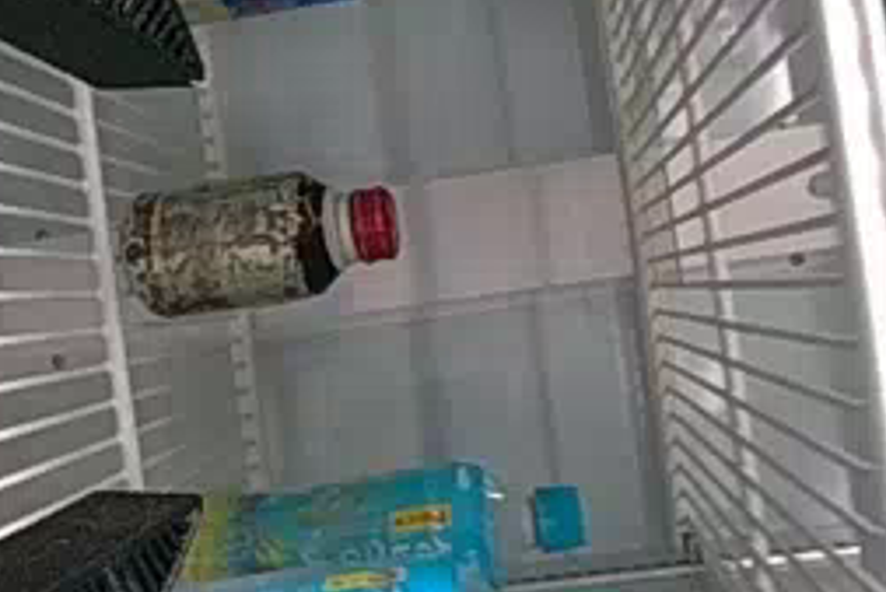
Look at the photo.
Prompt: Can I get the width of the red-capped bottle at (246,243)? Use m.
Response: 0.059 meters

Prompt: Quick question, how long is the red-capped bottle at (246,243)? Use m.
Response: 0.132 meters

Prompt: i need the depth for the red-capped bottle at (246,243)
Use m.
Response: 0.358 meters

